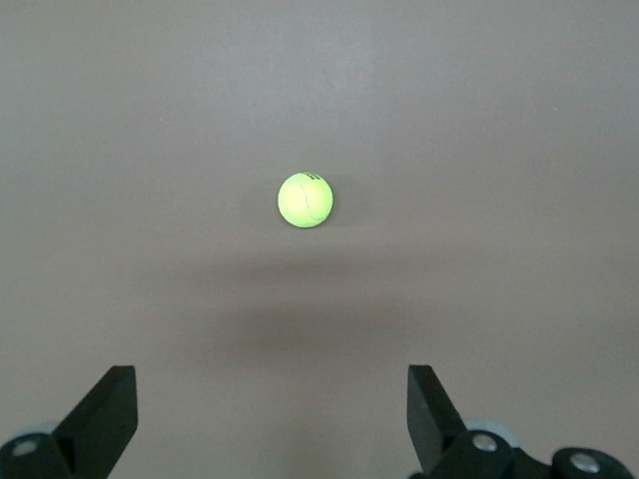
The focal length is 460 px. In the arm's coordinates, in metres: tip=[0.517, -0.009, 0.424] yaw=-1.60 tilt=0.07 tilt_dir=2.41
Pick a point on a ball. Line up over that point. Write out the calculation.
Ball: at (305, 200)
Going straight down, the gripper lands at: (308, 206)
Gap right in the image: about -0.003 m
Gap up in the image: about 0.008 m
Image right, in the arm's axes = (cos(yaw), sin(yaw)) = (cos(-1.60), sin(-1.60)) = (-0.029, -1.000)
Image up, in the arm's axes = (-sin(yaw), cos(yaw)) = (1.000, -0.029)
Move = gap right * image right + gap up * image up = -0.003 * (-0.029, -1.000) + 0.008 * (1.000, -0.029) = (0.008, 0.003) m
New position = tip + move = (0.517, -0.009) + (0.008, 0.003) = (0.525, -0.006) m
Distance to move = sqrt(0.008^2 + 0.003^2) = 0.009 m
Lined up already (within 0.02 m)? 0.009 < 0.02, so yes
